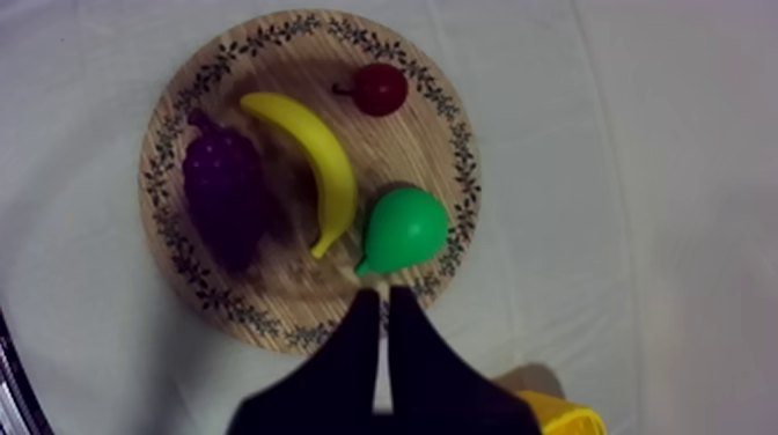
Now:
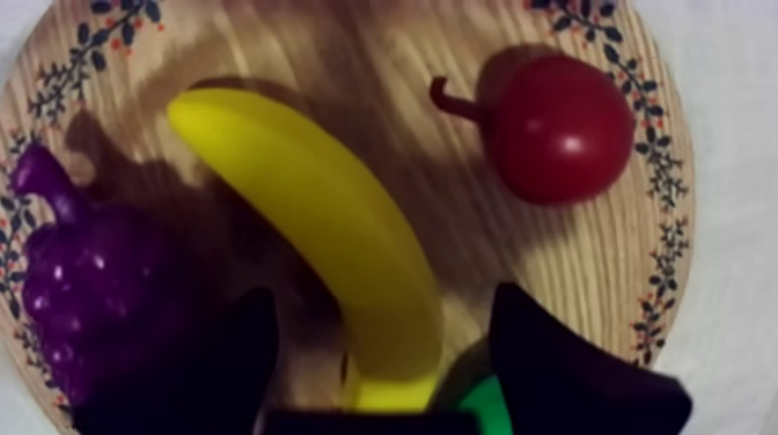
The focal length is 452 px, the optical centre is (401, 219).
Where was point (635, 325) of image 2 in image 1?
[454, 179]
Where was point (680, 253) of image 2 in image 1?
[465, 140]
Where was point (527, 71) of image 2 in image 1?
[361, 70]
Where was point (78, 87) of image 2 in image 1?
[197, 98]
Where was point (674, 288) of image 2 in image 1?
[470, 158]
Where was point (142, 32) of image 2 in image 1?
[224, 77]
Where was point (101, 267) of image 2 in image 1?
[228, 142]
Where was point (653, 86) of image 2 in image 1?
[424, 69]
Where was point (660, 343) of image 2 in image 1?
[475, 189]
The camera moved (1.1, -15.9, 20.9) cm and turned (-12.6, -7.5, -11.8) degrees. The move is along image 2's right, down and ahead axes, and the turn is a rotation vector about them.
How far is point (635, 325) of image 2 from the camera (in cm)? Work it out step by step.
Match in image 1: (454, 179)
Lens distortion: too large to triangulate
Depth ≈ 18.5 cm
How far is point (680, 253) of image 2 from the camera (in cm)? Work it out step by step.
Match in image 1: (465, 140)
Lens distortion: too large to triangulate
Depth ≈ 17.6 cm
